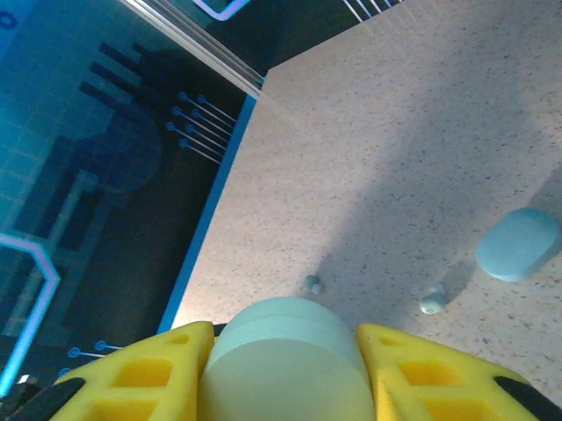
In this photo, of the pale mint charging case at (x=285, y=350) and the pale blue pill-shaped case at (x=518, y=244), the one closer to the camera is the pale mint charging case.
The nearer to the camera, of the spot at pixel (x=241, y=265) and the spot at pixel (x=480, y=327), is the spot at pixel (x=480, y=327).
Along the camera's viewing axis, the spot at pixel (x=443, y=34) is 0.422 m out.
